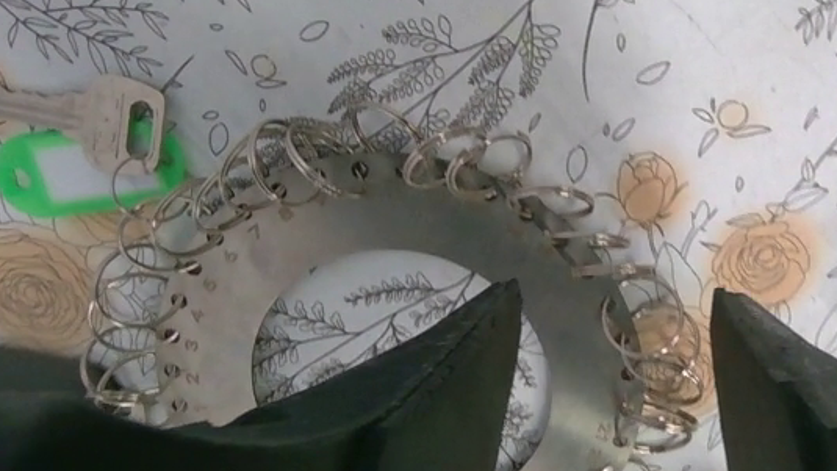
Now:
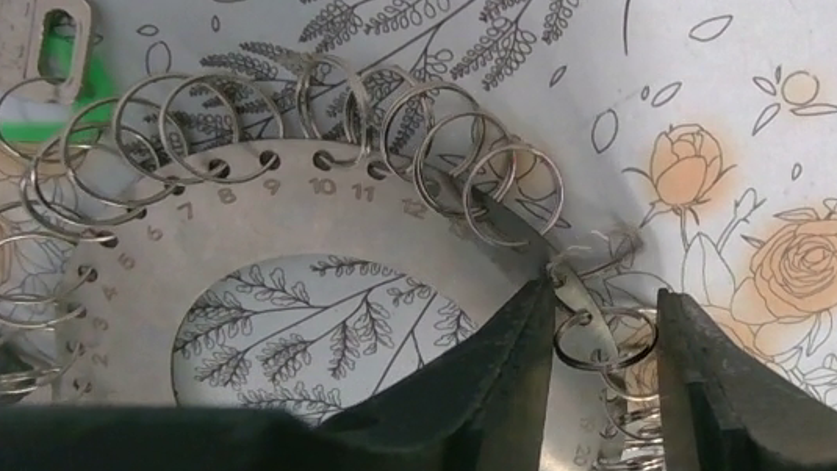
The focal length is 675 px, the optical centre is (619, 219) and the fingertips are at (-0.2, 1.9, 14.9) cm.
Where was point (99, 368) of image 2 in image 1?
[192, 387]
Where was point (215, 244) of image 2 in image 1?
[279, 257]
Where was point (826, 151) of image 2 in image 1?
[762, 164]
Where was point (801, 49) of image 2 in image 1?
[729, 83]
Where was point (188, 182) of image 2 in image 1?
[254, 207]
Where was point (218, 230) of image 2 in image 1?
[281, 245]
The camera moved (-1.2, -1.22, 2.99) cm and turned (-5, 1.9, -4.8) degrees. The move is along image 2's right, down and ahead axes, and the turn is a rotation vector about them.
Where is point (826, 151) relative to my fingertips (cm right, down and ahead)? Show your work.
In image 1: (762, 164)
Lens distortion: small
Without the rotation = (762, 164) rotated by (5, -1.9, 4.8) degrees = (747, 116)
Disparity in x = 747 − 826 = -79 px
Pixels from centre = 747 − 619 = 128 px
Depth = (focal length × move right − pixels from centre × move ahead) ÷ disparity = (675 × (-1.2) − 128 × 2.99) ÷ (-79) = (-810 − 382.72) ÷ (-79) = -1192.72 ÷ (-79) = 15.1 cm
Right of the camera = (x − centre x) × depth ÷ focal length = (826 − 619) × 15.1 ÷ 675 = 4.6 cm
Down from the camera = (y − centre y) × depth ÷ focal length = (151 − 219) × 15.1 ÷ 675 = -1.5 cm
Offset = (right, down, depth) − fingertips = (4.6, -1.5, 15.1) − (-0.2, 1.9, 14.9) = (4.8, -3.4, 0.2) cm
Between the fingers? no
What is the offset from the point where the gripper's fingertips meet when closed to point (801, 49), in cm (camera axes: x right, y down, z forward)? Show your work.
In image 1: (729, 83)
Lens distortion: small
Without the rotation = (729, 83) rotated by (5, -1.9, 4.8) degrees = (722, 30)
Disparity in x = 722 − 801 = -79 px
Pixels from centre = 722 − 619 = 103 px
Depth = (focal length × move right − pixels from centre × move ahead) ÷ disparity = (675 × (-1.2) − 103 × 2.99) ÷ (-79) = (-810 − 307.97) ÷ (-79) = -1117.97 ÷ (-79) = 14.2 cm
Right of the camera = (x − centre x) × depth ÷ focal length = (801 − 619) × 14.2 ÷ 675 = 3.8 cm
Down from the camera = (y − centre y) × depth ÷ focal length = (49 − 219) × 14.2 ÷ 675 = -3.6 cm
Offset = (right, down, depth) − fingertips = (3.8, -3.6, 14.2) − (-0.2, 1.9, 14.9) = (4.0, -5.5, -0.7) cm
Between the fingers? no
